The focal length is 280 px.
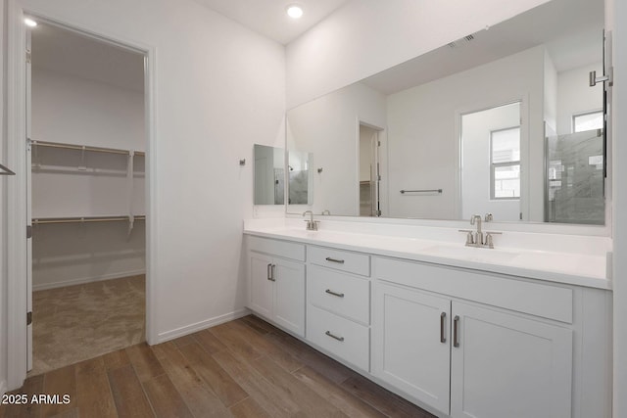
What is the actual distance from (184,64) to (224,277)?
185cm

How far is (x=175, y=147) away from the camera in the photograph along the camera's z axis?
89.4 inches

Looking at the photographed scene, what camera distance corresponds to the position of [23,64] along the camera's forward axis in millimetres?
1679

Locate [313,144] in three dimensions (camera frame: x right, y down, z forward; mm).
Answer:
(-5, -639, 2801)

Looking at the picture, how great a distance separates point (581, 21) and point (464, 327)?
5.18ft

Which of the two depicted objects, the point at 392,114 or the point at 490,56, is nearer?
the point at 490,56

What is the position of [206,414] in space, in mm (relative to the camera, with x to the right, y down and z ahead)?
(-553, 1060, 1459)

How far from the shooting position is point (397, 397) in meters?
1.58

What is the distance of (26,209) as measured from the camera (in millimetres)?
1729

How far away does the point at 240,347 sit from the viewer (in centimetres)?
213

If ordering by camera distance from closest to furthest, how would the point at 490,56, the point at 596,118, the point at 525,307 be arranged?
the point at 525,307
the point at 596,118
the point at 490,56

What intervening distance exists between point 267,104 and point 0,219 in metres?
2.16

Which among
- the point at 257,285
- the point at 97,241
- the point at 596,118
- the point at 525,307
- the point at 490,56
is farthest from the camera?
the point at 97,241

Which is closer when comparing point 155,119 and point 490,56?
point 490,56

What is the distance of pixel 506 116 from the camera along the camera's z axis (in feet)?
5.31

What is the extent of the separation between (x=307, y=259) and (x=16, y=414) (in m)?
1.74

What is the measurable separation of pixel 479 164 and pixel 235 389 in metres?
1.98

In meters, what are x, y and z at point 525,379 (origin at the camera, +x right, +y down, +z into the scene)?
(0.82, 0.66, 1.10)

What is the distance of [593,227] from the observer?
133 centimetres

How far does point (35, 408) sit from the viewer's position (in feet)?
4.93

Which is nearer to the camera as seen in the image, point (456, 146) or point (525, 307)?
point (525, 307)

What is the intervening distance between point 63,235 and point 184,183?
267 cm

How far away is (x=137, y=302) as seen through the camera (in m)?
3.09
